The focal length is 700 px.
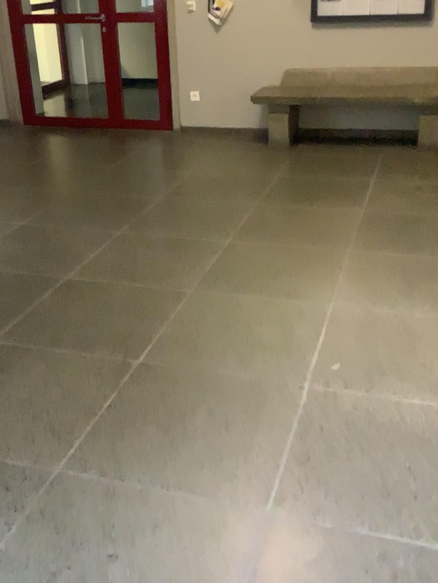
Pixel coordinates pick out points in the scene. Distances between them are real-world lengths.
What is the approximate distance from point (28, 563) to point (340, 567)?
835mm

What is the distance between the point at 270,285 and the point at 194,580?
179cm

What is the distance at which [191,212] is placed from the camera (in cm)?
444

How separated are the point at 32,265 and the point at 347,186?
7.45 ft

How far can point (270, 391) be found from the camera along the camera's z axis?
2.66 metres

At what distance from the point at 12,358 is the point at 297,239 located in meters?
1.79

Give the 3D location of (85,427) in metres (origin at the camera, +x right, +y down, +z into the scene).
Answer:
(-0.47, 0.48, 2.48)

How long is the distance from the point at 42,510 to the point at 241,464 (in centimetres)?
63

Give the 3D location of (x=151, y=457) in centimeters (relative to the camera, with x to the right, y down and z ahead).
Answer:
(-22, 54, 233)

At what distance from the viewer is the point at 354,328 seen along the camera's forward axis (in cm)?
307

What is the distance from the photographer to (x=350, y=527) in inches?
80.2

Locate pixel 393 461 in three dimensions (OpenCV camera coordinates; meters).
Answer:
(0.55, 0.54, 2.29)

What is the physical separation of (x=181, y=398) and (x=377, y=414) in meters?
0.70

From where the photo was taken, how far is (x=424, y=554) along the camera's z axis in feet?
6.39

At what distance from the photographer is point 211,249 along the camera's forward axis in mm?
3896

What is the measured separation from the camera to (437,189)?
186 inches

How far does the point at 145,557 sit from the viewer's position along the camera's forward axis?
196cm

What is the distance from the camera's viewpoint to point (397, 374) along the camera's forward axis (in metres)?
2.73
